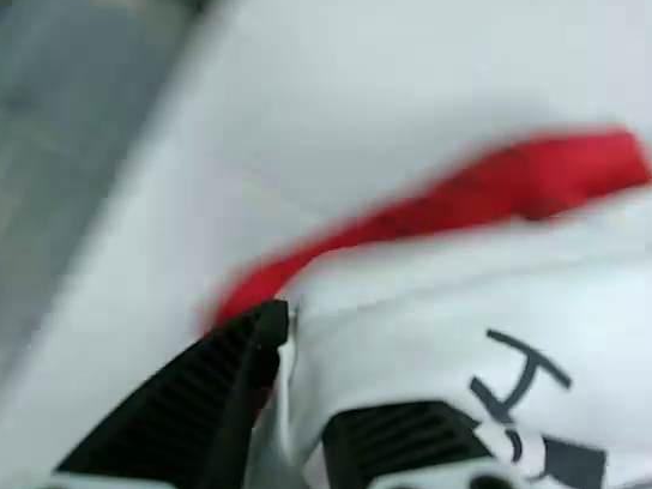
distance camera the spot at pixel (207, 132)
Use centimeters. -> 34.9
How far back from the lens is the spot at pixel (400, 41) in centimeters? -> 32.6
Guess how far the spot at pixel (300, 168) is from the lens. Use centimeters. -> 32.5
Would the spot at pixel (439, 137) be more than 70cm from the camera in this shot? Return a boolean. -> False
